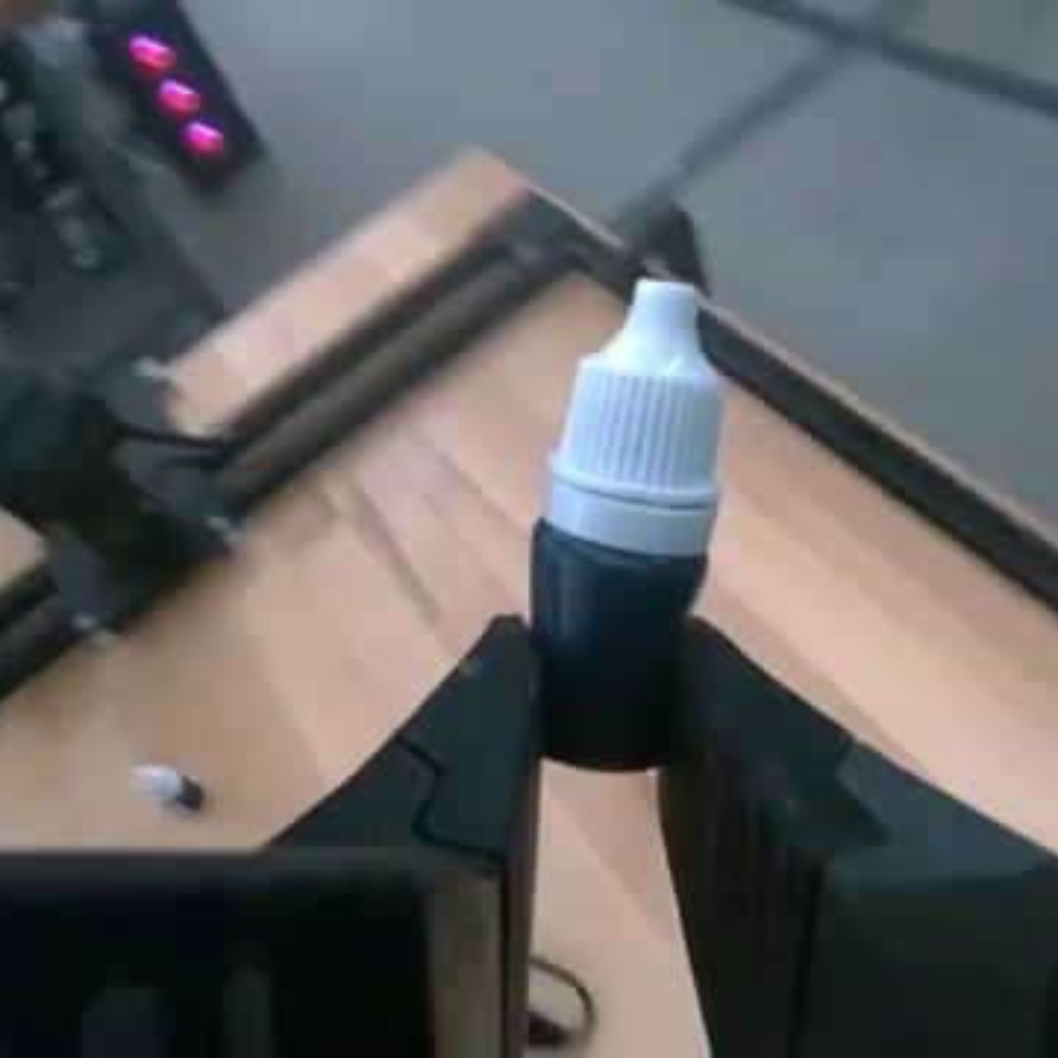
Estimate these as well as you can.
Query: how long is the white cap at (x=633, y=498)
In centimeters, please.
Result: Somewhere around 2.7 centimetres.
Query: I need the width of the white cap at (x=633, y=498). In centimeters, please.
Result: About 1.5 centimetres across.
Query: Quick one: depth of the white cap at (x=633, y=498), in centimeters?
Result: The camera is 9.2 centimetres from the white cap at (x=633, y=498).
